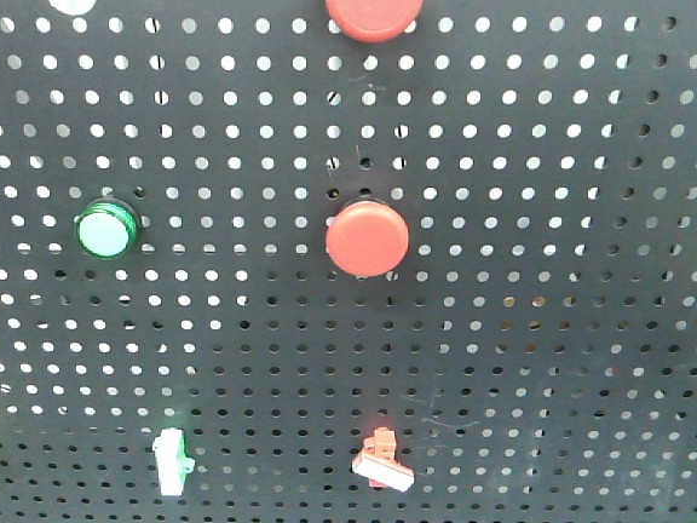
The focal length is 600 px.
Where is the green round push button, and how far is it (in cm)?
(103, 229), 28.7 cm
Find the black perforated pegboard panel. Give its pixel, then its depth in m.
(529, 349), 0.335 m
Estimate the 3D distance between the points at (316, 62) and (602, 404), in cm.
26.0
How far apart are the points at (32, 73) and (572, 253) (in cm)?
27.7
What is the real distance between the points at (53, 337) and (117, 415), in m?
0.064
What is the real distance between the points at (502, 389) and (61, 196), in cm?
26.5
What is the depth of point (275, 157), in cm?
28.4
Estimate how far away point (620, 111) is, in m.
0.273
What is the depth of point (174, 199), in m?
0.294
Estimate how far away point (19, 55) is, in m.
0.265
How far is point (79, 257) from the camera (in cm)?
31.0
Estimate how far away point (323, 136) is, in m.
0.279
